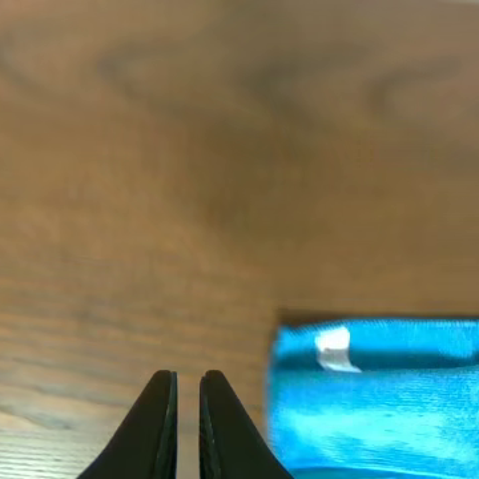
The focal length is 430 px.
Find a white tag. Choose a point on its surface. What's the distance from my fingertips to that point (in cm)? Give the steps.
Where the fingertips would meet: at (181, 393), depth ≈ 9.5 cm
White tag: at (334, 338), depth ≈ 29.3 cm
Forward = object depth - fingertip depth = 29.3 - 9.5 = 19.8 cm
Right of the fingertips ≈ 10.2 cm
Down from the fingertips ≈ 3.3 cm
Straight-line distance = √(forward² + right² + down²) = √(19.8² + 10.2² + 3.3²) = 22.5 cm
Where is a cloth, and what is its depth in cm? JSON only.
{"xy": [441, 398], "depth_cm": 28.1}
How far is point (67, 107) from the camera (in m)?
0.304
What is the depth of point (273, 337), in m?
0.292
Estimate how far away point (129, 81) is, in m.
0.311
